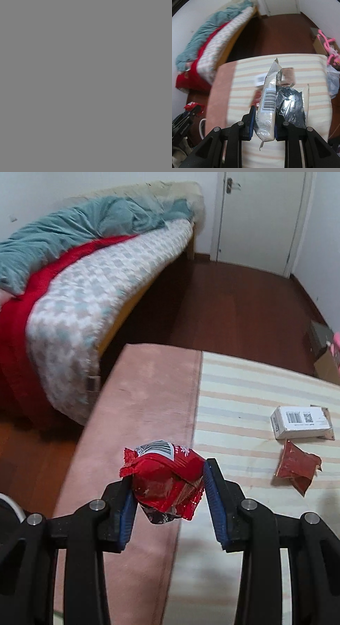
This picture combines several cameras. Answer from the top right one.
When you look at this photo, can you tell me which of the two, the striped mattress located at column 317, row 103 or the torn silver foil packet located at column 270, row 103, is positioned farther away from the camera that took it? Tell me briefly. It's the striped mattress.
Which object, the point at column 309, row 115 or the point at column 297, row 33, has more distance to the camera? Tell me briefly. That's the point at column 297, row 33.
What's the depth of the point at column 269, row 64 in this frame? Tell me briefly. Around 13.3 inches.
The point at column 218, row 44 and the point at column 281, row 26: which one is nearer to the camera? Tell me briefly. The point at column 218, row 44, I think.
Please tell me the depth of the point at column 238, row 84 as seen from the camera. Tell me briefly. I'd say 14.0 inches.
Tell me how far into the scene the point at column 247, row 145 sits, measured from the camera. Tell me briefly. Close to 9.2 inches.
